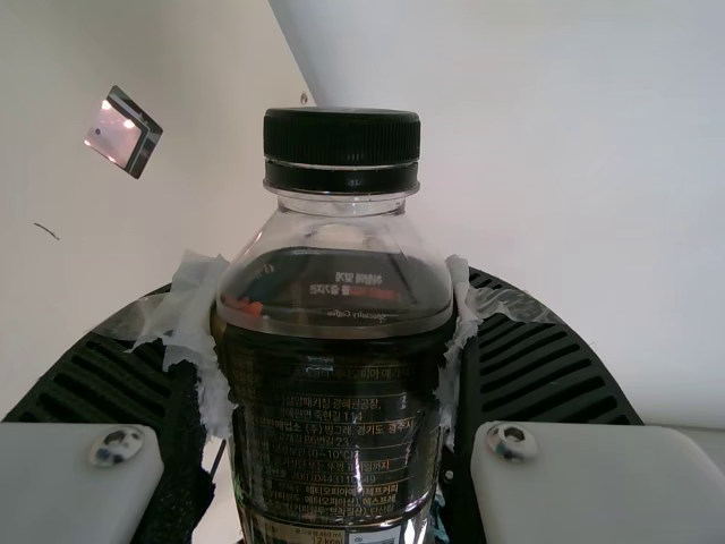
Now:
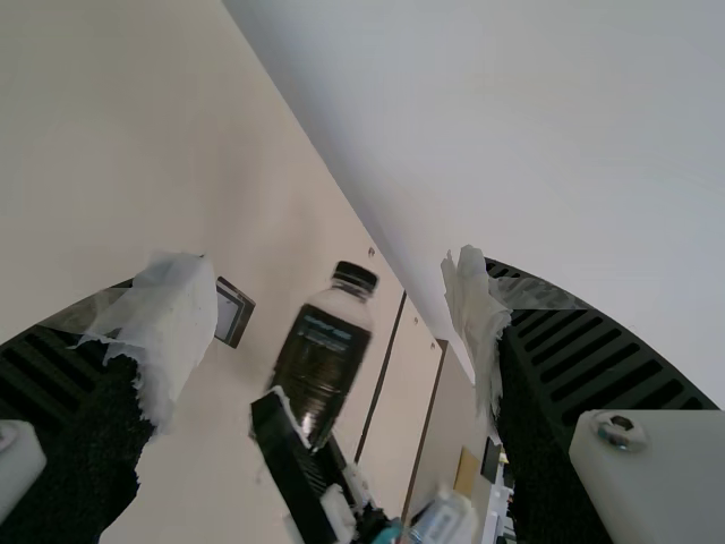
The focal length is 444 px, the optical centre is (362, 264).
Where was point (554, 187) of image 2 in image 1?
[508, 34]
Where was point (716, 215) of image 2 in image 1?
[656, 88]
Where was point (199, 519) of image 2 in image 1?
hidden
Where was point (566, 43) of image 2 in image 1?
out of view
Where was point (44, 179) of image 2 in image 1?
out of view
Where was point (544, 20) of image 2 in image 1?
out of view
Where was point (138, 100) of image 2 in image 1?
out of view
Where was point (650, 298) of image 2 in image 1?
[572, 174]
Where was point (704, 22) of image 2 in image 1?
out of view
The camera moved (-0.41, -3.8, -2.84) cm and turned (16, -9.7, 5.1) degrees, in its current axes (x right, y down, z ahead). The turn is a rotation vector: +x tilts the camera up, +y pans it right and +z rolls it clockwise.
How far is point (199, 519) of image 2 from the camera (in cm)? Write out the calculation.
Match in image 1: hidden, so can't triangulate
Depth ~ 43.0 cm
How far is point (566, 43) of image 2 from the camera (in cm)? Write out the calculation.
Match in image 1: out of view, so can't triangulate
Depth ~ 38.3 cm
